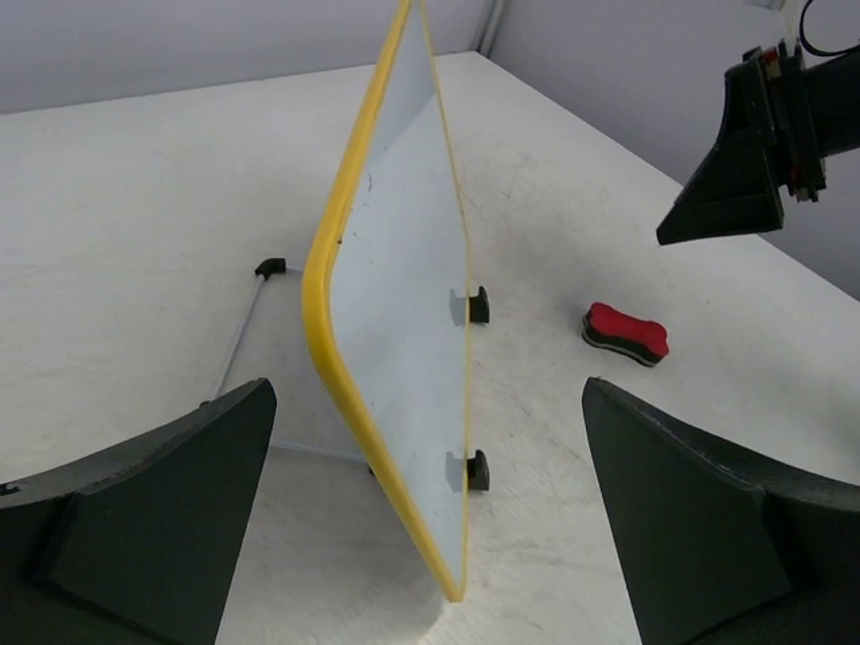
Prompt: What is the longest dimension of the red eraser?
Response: ~7.4 cm

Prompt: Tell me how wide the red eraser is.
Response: ~3.3 cm

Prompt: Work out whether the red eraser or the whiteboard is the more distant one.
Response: the red eraser

